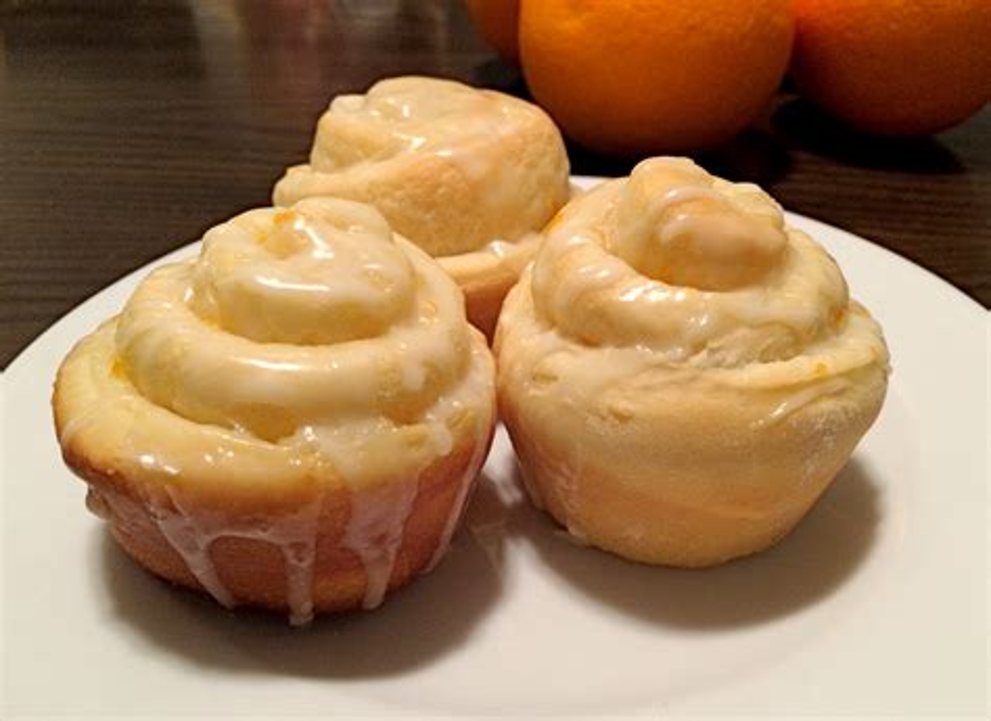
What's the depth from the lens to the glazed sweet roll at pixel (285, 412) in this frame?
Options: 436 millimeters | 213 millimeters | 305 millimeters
305 millimeters
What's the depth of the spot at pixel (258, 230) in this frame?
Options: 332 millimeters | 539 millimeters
332 millimeters
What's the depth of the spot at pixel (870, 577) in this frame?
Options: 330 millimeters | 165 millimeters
330 millimeters
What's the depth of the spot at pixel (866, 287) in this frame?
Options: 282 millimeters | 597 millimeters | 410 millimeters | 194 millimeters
410 millimeters
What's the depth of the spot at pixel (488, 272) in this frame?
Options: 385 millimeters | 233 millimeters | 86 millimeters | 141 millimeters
385 millimeters
